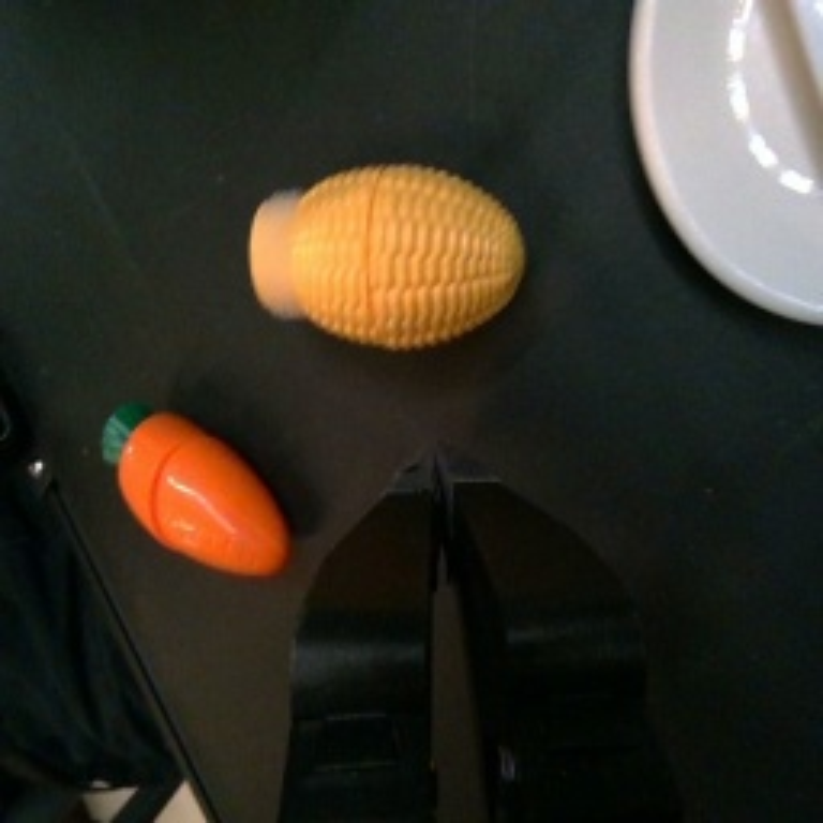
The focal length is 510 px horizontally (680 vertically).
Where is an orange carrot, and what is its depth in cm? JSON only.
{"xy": [188, 487], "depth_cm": 17.8}
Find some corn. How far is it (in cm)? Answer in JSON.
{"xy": [380, 255], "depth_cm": 12.8}
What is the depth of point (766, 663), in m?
0.132
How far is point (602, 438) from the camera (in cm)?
14.3
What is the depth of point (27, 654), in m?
0.461
